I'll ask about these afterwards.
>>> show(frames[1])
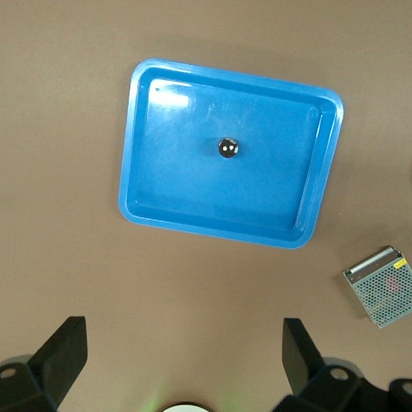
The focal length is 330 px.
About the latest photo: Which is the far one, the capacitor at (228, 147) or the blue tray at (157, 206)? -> The blue tray
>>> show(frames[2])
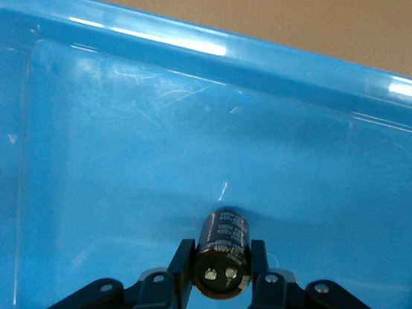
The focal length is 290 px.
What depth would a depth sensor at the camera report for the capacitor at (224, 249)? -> 13.5 centimetres
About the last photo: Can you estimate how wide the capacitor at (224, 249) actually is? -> 2.6 centimetres
